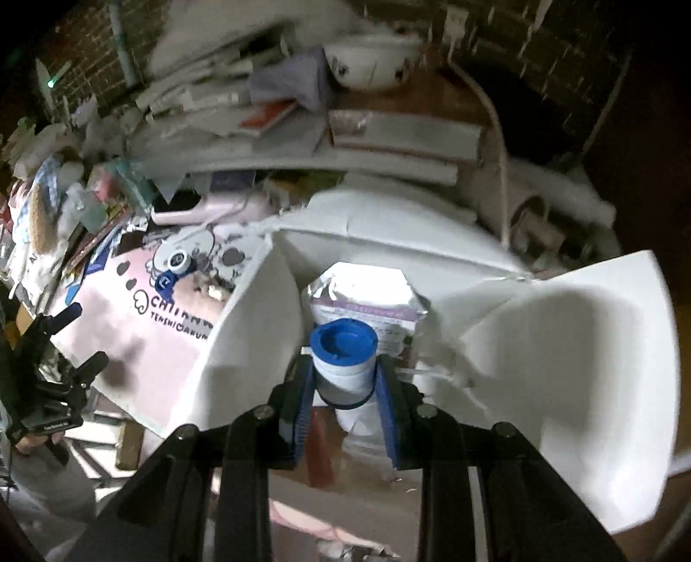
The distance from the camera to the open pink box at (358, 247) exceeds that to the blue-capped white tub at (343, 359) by 3 centimeters.
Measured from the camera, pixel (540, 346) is 11 centimeters away.
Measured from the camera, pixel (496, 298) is 13 centimeters away.
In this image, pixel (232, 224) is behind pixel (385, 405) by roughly 22 centimeters.
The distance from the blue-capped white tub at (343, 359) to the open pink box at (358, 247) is 6 centimeters.
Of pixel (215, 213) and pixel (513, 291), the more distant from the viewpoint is pixel (215, 213).
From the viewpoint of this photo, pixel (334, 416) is 19 centimeters away.
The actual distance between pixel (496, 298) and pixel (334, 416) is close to 15 centimeters.
